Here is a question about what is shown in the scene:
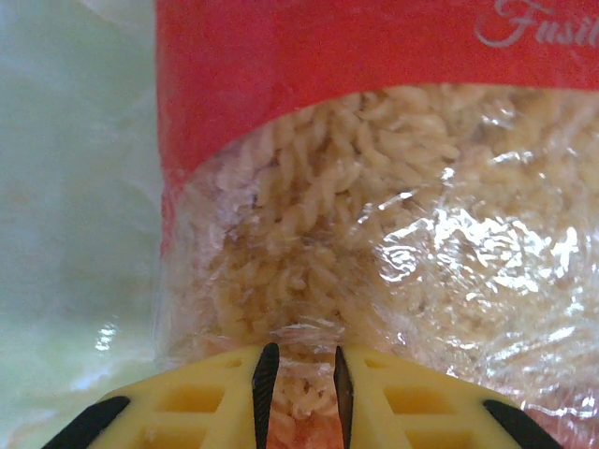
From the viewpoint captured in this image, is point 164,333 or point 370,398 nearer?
point 370,398

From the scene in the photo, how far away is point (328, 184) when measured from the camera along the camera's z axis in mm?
106

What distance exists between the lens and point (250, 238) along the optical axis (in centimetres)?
10.7

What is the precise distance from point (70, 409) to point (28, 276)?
4.5 cm

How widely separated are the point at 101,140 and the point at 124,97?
0.047 ft

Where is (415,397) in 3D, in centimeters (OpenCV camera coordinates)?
(2.2, 3.2, 6.8)

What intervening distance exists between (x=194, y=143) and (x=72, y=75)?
0.038 m

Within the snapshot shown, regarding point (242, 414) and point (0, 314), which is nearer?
point (242, 414)

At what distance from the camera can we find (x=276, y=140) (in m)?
0.105

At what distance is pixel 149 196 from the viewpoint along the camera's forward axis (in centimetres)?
11.1

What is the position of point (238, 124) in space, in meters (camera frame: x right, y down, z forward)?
(-0.018, -0.029, 0.105)

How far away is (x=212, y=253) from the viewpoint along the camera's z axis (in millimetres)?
109

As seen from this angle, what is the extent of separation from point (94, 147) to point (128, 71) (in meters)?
0.024

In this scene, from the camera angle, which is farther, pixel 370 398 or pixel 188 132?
pixel 188 132

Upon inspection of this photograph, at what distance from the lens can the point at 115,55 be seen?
0.104m

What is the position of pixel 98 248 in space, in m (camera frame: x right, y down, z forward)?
(-0.061, 0.007, 0.111)

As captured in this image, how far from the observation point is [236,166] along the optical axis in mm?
106

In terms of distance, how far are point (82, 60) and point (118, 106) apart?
15 mm

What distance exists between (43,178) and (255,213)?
62 mm

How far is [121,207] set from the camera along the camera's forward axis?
4.34 inches

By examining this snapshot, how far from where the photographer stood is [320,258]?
107 millimetres
